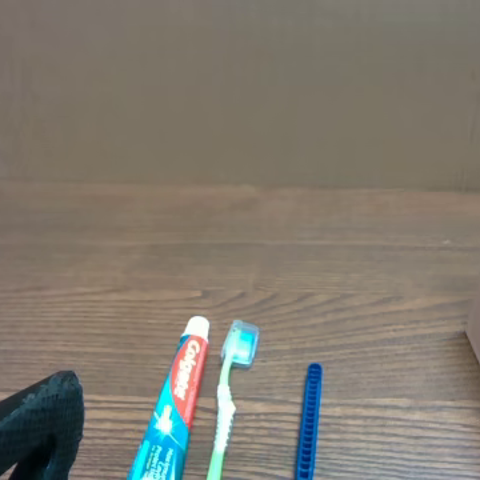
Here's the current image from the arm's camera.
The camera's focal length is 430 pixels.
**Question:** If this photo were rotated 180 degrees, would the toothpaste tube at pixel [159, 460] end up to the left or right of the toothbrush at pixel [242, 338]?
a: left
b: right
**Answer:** b: right

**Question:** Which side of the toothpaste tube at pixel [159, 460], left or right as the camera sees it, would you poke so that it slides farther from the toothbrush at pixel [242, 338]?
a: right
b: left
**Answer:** a: right

